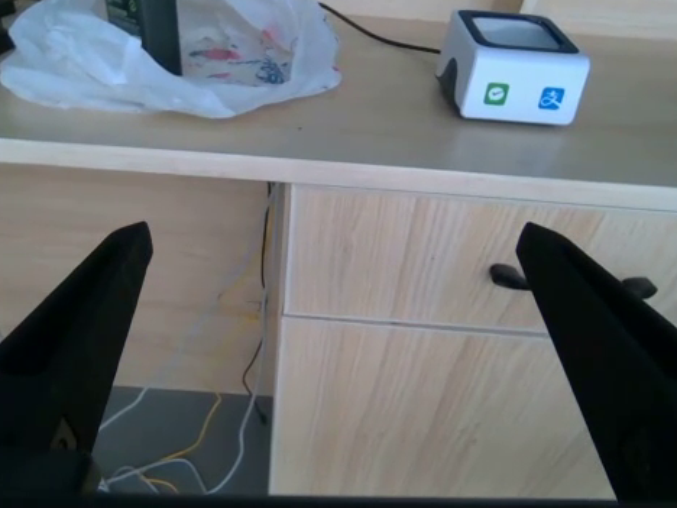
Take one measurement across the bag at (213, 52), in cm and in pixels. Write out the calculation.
True size ≈ 28.4 cm
Endpoints: (13, 52), (336, 52)
Size in the image = 336 - 13 = 323 px
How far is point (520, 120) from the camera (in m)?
0.390
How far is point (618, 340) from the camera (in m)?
0.088
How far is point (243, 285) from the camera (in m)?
0.985
